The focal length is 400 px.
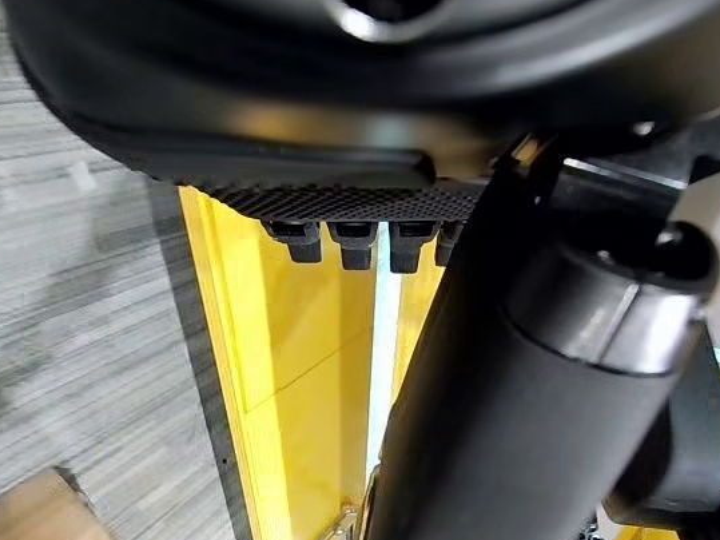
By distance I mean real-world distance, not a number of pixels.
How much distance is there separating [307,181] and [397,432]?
0.166 ft

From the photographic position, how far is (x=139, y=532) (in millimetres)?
881

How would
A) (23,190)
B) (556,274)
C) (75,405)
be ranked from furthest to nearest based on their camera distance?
(75,405) → (23,190) → (556,274)

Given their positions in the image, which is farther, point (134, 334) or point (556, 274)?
point (134, 334)

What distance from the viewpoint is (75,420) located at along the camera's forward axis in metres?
0.728

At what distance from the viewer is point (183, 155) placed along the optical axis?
0.215 feet

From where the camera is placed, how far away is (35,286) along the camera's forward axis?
2.118 feet

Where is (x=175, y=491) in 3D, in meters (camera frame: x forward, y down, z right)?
(0.933, 0.516, -0.426)

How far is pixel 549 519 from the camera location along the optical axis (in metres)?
0.064

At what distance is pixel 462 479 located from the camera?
64 millimetres

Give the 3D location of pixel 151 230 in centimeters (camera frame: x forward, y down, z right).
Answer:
(75.6, -6.7, -37.0)

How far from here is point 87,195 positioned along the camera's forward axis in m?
0.673

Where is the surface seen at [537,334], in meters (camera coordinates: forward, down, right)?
(0.055, 0.009, 0.025)

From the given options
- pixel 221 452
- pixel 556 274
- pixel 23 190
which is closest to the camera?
pixel 556 274

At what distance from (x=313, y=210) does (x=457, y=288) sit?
4.6 centimetres

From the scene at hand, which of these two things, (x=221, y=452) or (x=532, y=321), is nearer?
(x=532, y=321)

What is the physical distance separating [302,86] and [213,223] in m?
0.622

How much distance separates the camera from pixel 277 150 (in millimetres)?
64

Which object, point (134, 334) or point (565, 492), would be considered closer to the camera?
point (565, 492)

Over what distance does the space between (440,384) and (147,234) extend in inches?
31.25

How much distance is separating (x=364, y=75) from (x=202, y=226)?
61.7 centimetres

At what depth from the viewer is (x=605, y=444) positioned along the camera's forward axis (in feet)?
0.192
